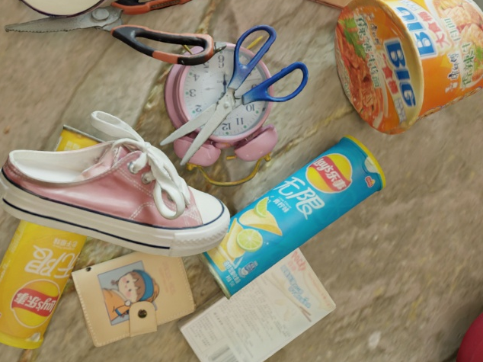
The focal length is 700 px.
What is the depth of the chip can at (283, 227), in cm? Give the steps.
Edges: (210, 271), (373, 156)
Actual span across the view ≈ 21.4 cm
Span in pixels = √((373 - 210)² + (271 - 156)²) = 199 px
Distance from the camera = focal length × actual span / span in pixels = 700 × 21.4 / 199 = 75.3 cm
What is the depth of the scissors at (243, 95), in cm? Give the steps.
Edges: (165, 84), (306, 84)
Actual span across the view ≈ 14.4 cm
Span in pixels = 306 - 165 = 141 px
Distance from the camera = focal length × actual span / span in pixels = 700 × 14.4 / 141 = 71.5 cm
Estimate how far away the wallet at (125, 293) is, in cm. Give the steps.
Edges: (82, 311), (187, 278)
Actual span across the view ≈ 11.7 cm
Span in pixels = √((187 - 82)² + (311 - 278)²) = 110 px
Distance from the camera = focal length × actual span / span in pixels = 700 × 11.7 / 110 = 74.5 cm
